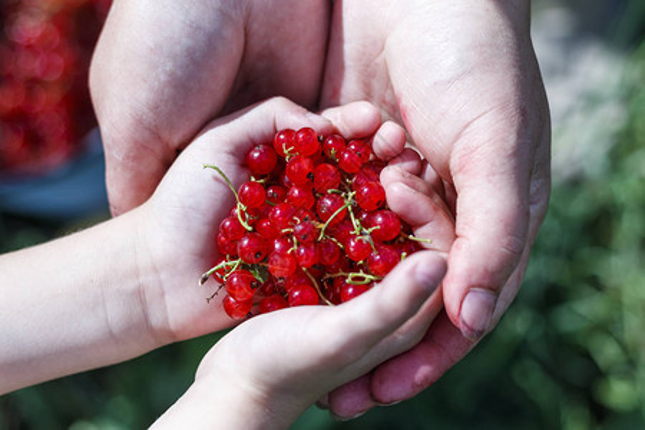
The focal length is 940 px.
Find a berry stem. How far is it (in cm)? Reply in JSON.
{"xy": [237, 198], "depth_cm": 29.5}
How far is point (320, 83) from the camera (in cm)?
35.6
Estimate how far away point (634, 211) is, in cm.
40.2
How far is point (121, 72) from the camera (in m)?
0.327
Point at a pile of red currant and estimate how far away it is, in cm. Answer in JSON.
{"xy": [307, 225], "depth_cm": 28.2}
